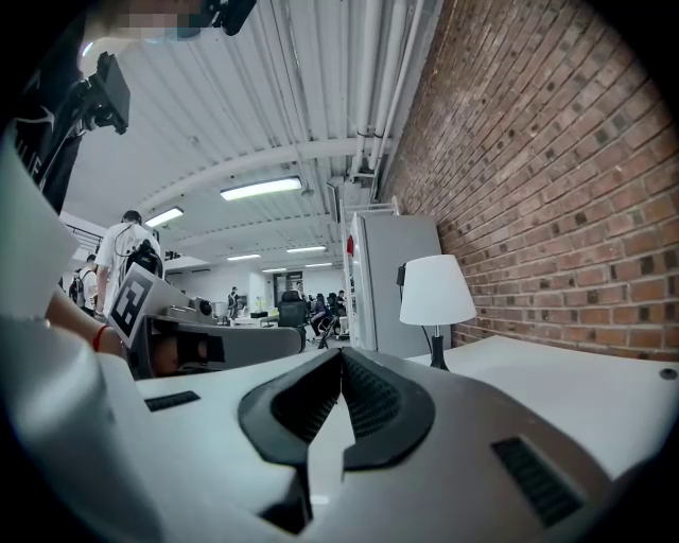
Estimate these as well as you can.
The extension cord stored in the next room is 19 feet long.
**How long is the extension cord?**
19 feet

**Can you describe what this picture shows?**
A fisheye view past a gripper's dark jaws shows a large indoor workspace with white tables, a brick wall, ceiling lights and people in the background.

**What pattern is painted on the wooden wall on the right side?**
The wall is brick, not wood.

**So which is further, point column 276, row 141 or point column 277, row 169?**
It would be point column 277, row 169.

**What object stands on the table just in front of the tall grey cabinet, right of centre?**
A table lamp with a white shade

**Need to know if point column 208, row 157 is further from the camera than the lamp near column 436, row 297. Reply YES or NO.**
YES.

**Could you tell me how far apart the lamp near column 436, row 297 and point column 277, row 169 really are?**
approx 2.67 m

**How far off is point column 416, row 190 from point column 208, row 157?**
About 2.66 m, straight-line.

